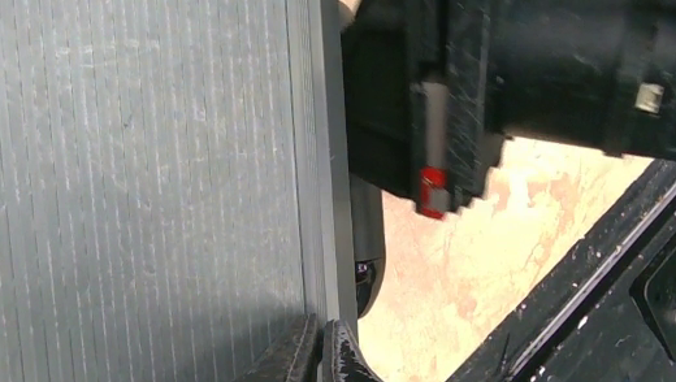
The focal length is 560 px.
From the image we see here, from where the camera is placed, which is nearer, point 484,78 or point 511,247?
point 484,78

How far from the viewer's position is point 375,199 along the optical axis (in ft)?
0.85

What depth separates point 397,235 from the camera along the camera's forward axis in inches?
11.14

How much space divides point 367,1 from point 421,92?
0.03 metres

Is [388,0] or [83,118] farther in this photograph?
[388,0]

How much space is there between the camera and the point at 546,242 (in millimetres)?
331

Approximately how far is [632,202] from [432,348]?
7.09 inches

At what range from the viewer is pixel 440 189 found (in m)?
0.18

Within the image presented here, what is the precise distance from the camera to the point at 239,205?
14.3cm

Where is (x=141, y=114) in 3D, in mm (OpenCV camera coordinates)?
(-46, -18, 134)

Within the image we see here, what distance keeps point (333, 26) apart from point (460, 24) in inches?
1.36

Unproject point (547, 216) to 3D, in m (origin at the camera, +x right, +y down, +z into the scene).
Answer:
(0.125, 0.015, 0.332)

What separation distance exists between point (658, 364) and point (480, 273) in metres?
0.17

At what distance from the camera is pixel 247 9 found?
0.15 m

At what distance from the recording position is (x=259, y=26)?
0.483 ft

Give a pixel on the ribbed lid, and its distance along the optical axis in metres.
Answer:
[50, 157], 0.125 metres

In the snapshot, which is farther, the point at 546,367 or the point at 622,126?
the point at 546,367

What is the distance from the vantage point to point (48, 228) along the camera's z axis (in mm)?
125
